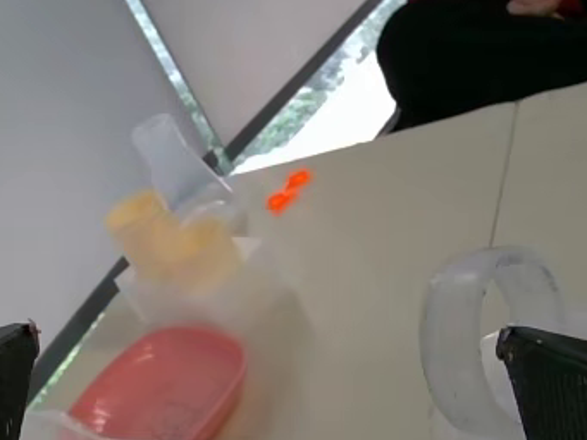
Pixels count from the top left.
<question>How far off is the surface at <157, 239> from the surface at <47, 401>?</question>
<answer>191 millimetres.</answer>
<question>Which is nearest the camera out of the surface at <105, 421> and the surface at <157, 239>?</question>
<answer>The surface at <105, 421>.</answer>
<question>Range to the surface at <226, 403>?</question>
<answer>437 millimetres.</answer>
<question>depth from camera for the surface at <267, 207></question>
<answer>698 millimetres.</answer>
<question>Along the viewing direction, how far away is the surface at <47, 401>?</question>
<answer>582 millimetres.</answer>
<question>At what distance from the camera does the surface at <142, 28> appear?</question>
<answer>1008 millimetres.</answer>
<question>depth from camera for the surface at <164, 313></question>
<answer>543 millimetres.</answer>
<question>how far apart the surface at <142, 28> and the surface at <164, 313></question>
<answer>599 millimetres.</answer>
